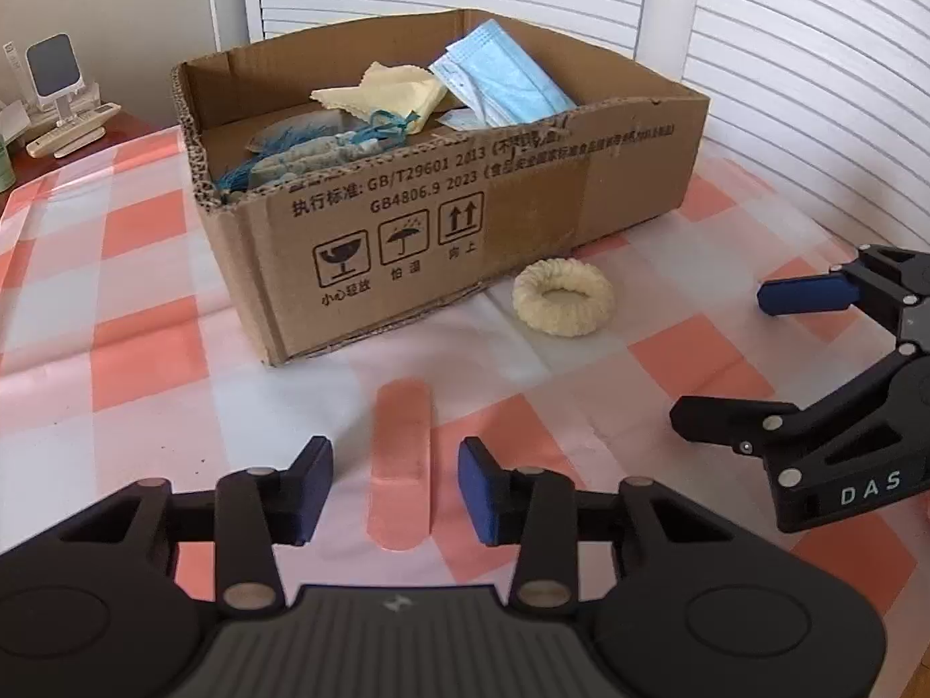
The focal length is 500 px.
Q: Suppose the flat pink plaster strip is centered in the frame; which way should the camera turn to center the cream scrunchie instead, right or left?
A: right
Q: An arm moving in from the image's left side grabs the first object it reaches horizontally. Which is it, the cream scrunchie or the flat pink plaster strip?
A: the flat pink plaster strip
Q: For a loop over y counting up from 0 in top-left-origin pixel coordinates, which is reached first, the cream scrunchie or the flat pink plaster strip?
A: the cream scrunchie
